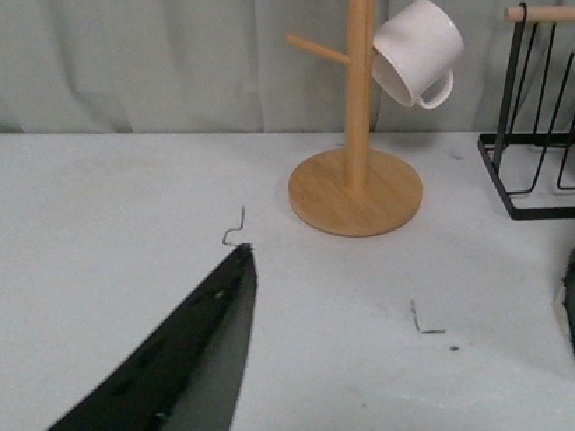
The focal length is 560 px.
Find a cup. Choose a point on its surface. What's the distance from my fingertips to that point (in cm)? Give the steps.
Where the fingertips would meet: at (397, 251), depth ≈ 10.2 cm
Cup: at (419, 46), depth ≈ 45.4 cm
Forward = object depth - fingertip depth = 45.4 - 10.2 = 35.2 cm
Right of the fingertips ≈ 4.8 cm
Down from the fingertips ≈ -9.1 cm
Total distance = sqrt(forward^2 + right^2 + down^2) = sqrt(35.2^2 + 4.8^2 + (-9.1)^2) = 36.7 cm
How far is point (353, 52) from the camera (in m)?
0.44
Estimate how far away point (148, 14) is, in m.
0.51
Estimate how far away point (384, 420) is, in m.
0.34
